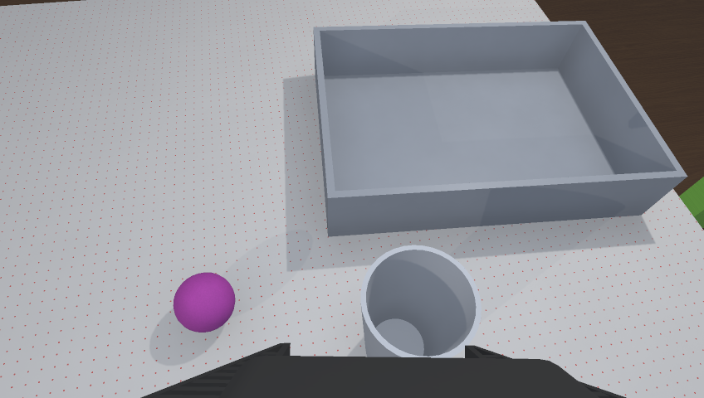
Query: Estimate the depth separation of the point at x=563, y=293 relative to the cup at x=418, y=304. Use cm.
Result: 4.9 centimeters
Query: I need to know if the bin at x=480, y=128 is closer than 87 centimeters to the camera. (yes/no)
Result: Yes
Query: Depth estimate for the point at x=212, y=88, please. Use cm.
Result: 46.2 centimeters
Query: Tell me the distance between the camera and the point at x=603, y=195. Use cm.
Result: 35.6 centimeters
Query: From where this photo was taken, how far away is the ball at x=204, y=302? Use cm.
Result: 29.1 centimeters
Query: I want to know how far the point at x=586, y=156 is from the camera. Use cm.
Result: 42.8 centimeters
